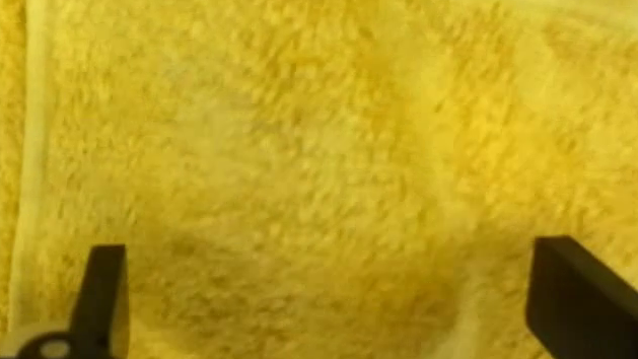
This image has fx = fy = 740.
Q1. What's the distance from my viewpoint to the surface at <137, 224>?
A1. ~0.161 m

Q2. Give an estimate of the distance between the surface at <57, 234> and the surface at <137, 224>.
A2. ~0.018 m

Q3. Work out how far the surface at <226, 28> is from the camera's viewpoint.
A3. ~0.155 m

Q4. How far does the camera sit from the surface at <142, 279>?
A4. ~0.163 m

Q5. Please tell me the depth of the surface at <57, 234> as seen from the camera.
A5. ~0.157 m

Q6. Where along the depth axis is the surface at <104, 60>, counting from the camera?
A6. ~0.153 m

